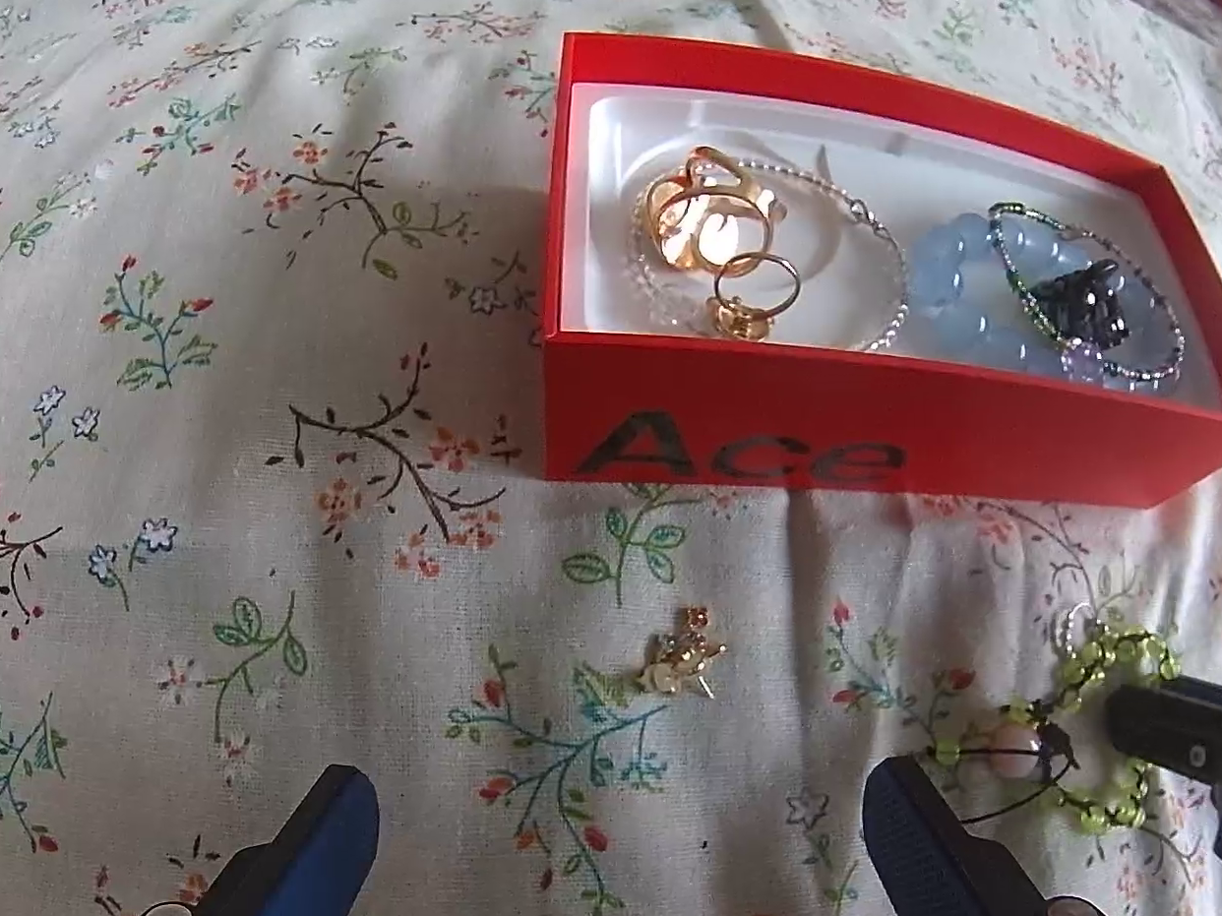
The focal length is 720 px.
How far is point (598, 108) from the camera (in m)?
0.15
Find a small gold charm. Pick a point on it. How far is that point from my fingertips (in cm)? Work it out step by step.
Where the fingertips would meet: pixel (625, 751), depth ≈ 13.1 cm
Small gold charm: pixel (676, 658), depth ≈ 15.3 cm
Ahead = object depth − fingertip depth = 15.3 − 13.1 = 2.2 cm
Right of the fingertips ≈ 1.1 cm
Down from the fingertips ≈ -1.5 cm
Distance = √(ahead² + right² + down²) = √(2.2² + 1.1² + (-1.5)²) = 2.9 cm
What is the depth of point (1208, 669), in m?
0.17
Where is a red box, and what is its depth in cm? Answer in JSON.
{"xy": [638, 405], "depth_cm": 13.1}
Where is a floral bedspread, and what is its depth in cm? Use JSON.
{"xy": [195, 517], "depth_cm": 14.1}
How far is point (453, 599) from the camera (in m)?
0.15
